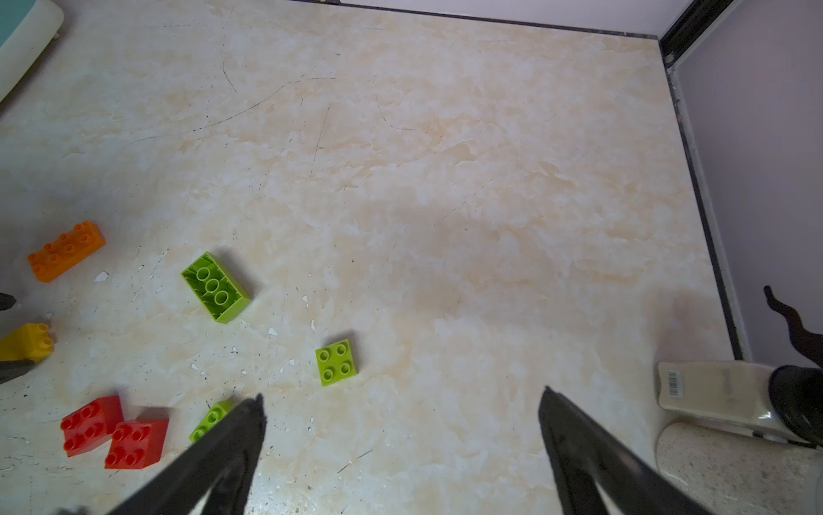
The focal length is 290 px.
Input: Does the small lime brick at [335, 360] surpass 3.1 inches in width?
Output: No.
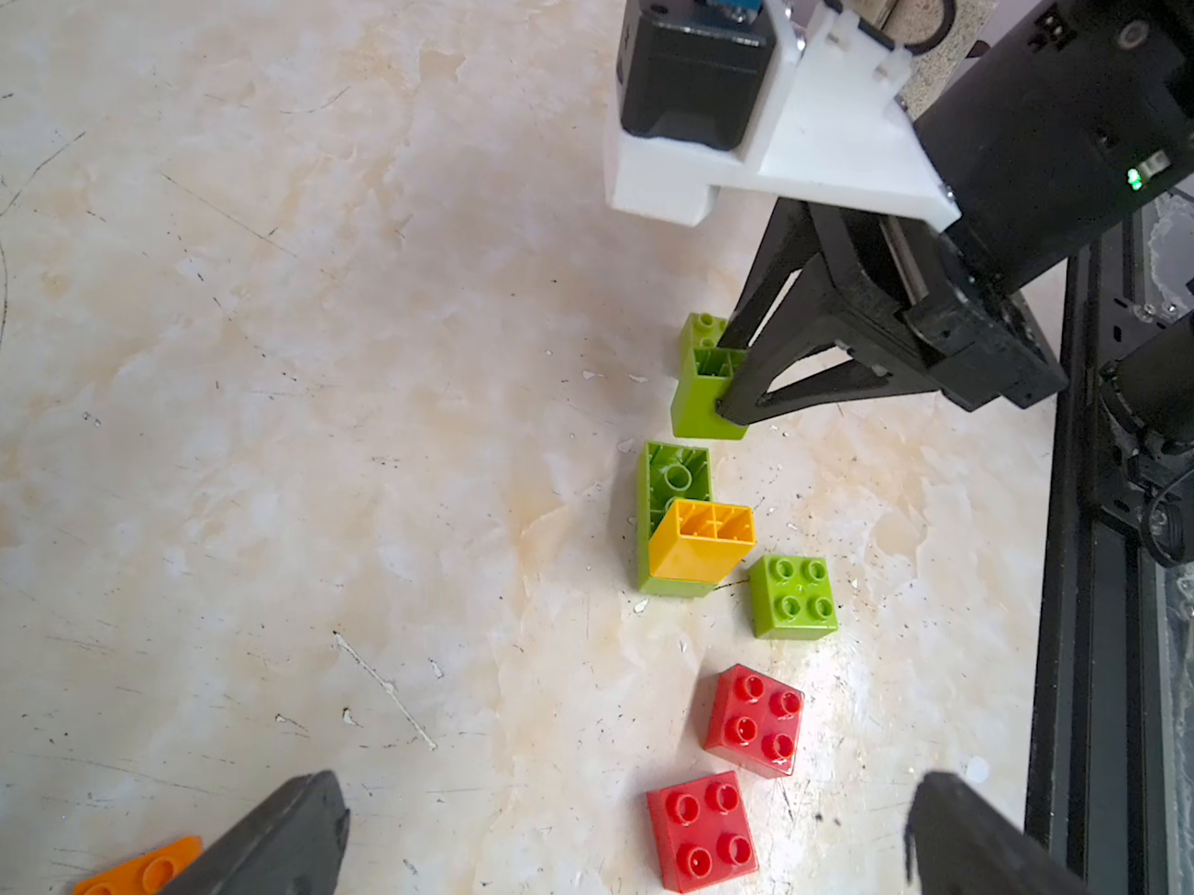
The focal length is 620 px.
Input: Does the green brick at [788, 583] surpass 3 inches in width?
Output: No.
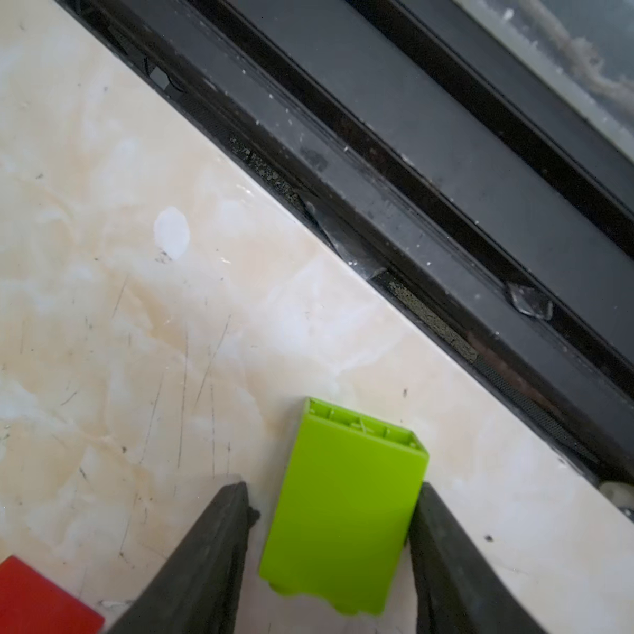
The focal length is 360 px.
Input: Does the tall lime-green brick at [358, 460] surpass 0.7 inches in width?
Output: Yes.
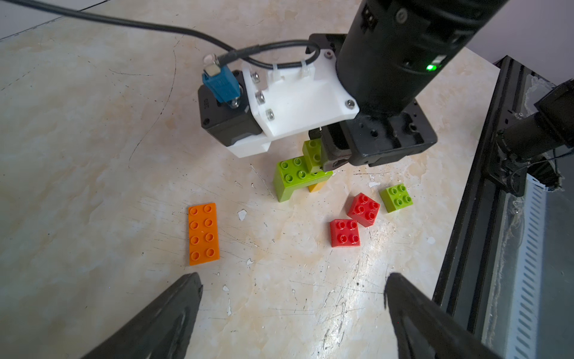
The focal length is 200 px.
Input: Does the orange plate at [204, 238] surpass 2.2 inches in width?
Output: No.
